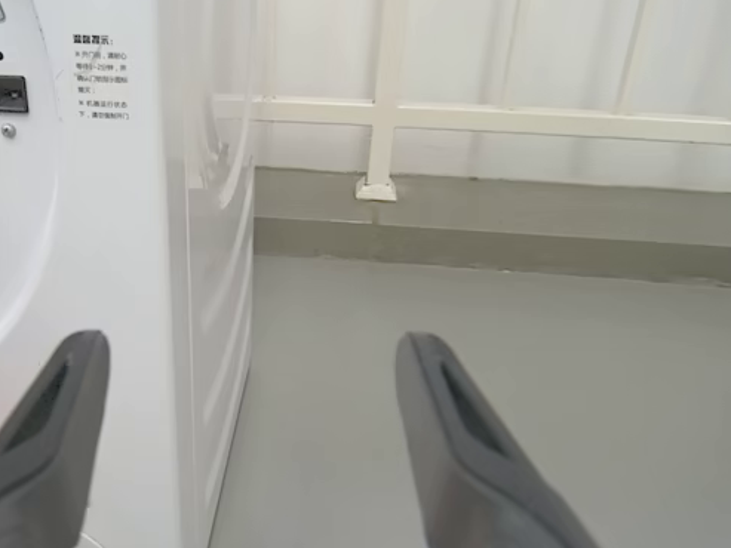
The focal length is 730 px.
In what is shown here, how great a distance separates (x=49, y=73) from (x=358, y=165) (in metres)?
1.140

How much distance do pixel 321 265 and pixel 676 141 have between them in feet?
2.227

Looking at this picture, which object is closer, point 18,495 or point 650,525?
point 18,495

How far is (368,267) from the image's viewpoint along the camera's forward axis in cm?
135.1

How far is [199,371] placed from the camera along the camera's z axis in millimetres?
576

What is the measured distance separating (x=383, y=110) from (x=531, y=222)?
0.338 metres

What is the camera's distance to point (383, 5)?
1260 mm

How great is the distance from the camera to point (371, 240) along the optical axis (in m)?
1.352

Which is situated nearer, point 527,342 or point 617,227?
point 527,342

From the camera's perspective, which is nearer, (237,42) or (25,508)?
(25,508)

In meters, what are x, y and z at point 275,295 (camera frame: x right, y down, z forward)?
(-0.154, 0.037, 1.215)

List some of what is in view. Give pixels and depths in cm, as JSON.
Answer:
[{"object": "low kerb", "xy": [688, 245], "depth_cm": 135.9}]

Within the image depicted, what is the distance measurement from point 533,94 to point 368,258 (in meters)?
0.464

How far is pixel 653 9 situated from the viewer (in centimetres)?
131.3

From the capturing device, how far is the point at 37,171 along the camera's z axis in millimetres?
436

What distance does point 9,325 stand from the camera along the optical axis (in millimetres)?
466

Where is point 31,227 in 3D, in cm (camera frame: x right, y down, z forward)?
(-22.0, -3.2, 45.2)

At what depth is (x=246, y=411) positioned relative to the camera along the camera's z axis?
0.930 metres
